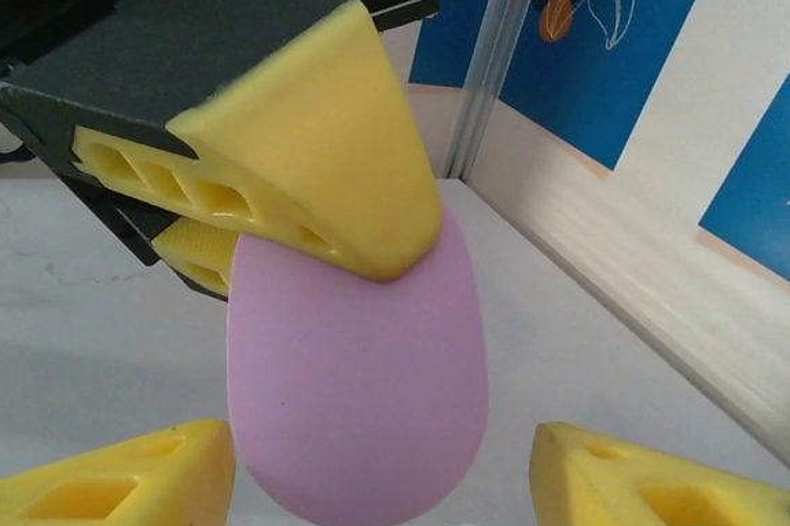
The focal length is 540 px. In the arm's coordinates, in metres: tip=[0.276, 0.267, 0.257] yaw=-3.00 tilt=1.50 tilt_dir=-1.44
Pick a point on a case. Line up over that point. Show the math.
Case: at (357, 379)
Spot straight below the gripper: (382, 447)
Gap right in the image ≈ -0.009 m
Gap up in the image ≈ -0.005 m, ignoring height (the point only appears above the landing spot because of the viewpoint)
Image right, in the arm's axes = (cos(yaw), sin(yaw)) = (cos(-3.00), sin(-3.00)) = (-0.990, -0.141)
Image up, in the arm's axes = (-sin(yaw), cos(yaw)) = (0.141, -0.990)
Move = gap right * image right + gap up * image up = -0.009 * (-0.990, -0.141) + (-0.005) * (0.141, -0.990) = (0.008, 0.006) m
Goal = tip + move = (0.276, 0.267) + (0.008, 0.006) = (0.284, 0.273) m
Distance to move = sqrt(0.008^2 + 0.006^2) = 0.010 m
Lined up before the move (within 0.02 m)? 0.010 < 0.02, so yes
